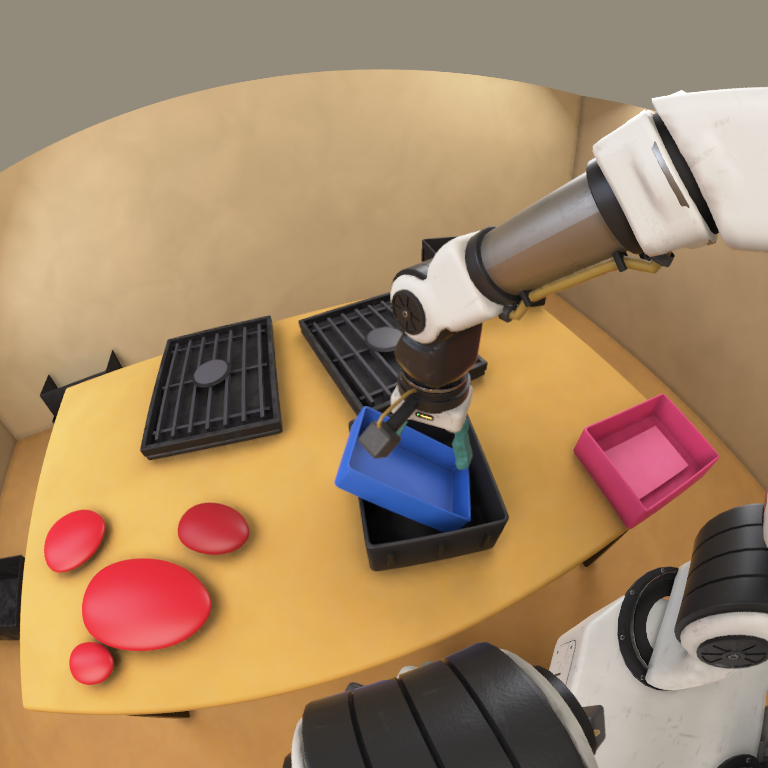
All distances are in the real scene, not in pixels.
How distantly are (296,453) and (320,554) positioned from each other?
0.28m

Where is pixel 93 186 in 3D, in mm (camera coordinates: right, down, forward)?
(-1460, -993, 1312)

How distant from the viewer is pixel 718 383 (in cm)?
169.6

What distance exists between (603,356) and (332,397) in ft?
7.10

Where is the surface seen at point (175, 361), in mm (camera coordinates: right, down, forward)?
(-702, -76, 1136)

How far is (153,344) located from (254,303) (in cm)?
69.6

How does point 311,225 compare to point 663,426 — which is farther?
point 311,225

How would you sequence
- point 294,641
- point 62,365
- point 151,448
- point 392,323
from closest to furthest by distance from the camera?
1. point 294,641
2. point 151,448
3. point 392,323
4. point 62,365

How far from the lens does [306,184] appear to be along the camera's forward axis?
71.02 inches

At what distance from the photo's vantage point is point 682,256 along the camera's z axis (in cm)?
172.3

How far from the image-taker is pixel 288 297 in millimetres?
2210

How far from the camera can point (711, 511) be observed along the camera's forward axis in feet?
4.61

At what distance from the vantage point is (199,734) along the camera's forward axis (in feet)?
2.78

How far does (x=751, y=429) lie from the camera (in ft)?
4.90

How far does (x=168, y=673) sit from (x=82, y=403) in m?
0.99

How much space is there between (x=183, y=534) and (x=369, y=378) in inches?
25.12

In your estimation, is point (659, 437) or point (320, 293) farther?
point (320, 293)

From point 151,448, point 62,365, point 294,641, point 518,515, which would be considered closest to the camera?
point 294,641

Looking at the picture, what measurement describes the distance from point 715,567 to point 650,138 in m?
0.26

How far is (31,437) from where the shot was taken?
1.91 metres

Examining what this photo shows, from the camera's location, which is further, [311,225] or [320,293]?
[320,293]

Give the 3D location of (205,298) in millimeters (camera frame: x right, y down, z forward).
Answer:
(-1039, -498, 1990)

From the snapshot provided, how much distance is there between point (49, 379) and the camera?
1.76m
